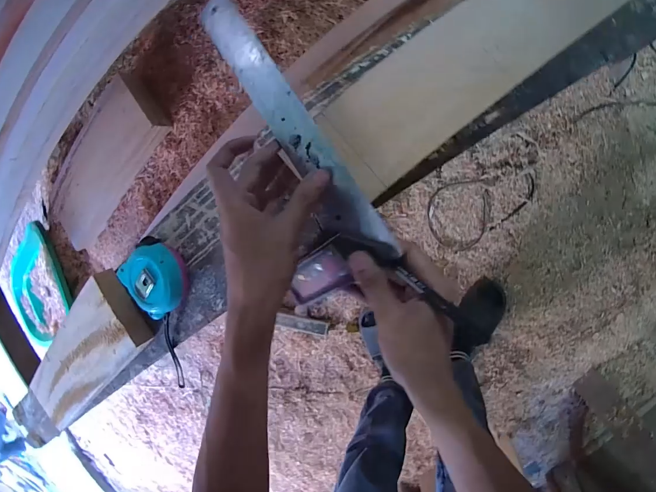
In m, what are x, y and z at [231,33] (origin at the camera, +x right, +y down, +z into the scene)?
(-0.092, -0.194, 0.280)

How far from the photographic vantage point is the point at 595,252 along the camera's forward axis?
0.754m

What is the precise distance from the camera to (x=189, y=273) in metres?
0.387

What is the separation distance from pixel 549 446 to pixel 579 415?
144mm

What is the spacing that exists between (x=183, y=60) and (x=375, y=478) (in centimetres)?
93.7

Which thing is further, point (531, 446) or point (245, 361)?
point (531, 446)

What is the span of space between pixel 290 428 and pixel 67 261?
941mm

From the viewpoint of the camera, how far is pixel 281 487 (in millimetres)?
1172

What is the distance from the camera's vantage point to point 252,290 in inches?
9.84

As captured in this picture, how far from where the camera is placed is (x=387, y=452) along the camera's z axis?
23.57 inches

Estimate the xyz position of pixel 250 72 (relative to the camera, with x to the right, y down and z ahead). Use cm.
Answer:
(-7.0, -15.0, 28.3)

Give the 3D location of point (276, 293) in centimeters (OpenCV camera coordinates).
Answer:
(-3.8, 3.5, 26.0)

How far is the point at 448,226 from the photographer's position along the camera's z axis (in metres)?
0.862

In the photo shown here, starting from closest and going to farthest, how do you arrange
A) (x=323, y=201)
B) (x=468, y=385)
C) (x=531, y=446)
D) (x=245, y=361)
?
(x=245, y=361) < (x=323, y=201) < (x=468, y=385) < (x=531, y=446)

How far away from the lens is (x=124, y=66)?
2.791 ft

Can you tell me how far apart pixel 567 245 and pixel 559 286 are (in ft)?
0.367

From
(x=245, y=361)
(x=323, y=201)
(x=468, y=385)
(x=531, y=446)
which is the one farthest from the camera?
(x=531, y=446)

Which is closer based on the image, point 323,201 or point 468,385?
point 323,201

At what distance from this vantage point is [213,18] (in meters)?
0.284

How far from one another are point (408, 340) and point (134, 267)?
300 mm

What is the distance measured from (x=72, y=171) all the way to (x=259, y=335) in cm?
86.3

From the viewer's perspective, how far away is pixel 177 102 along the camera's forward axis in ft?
2.339
